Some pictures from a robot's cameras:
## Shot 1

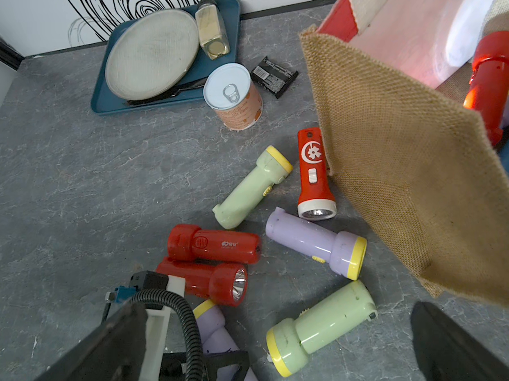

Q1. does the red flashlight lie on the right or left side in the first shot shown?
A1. right

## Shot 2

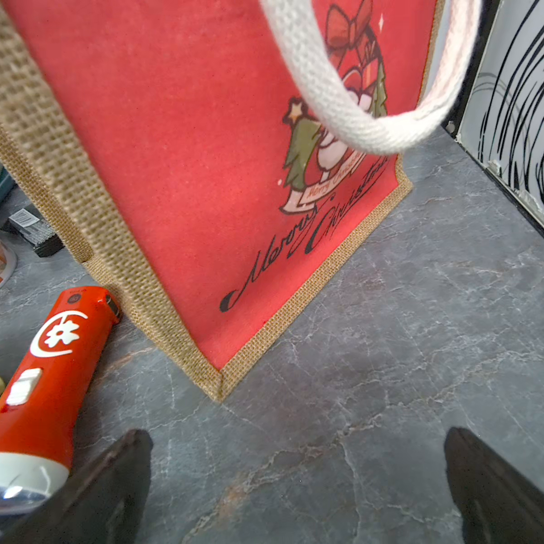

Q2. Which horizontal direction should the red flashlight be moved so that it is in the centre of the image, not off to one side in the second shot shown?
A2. right

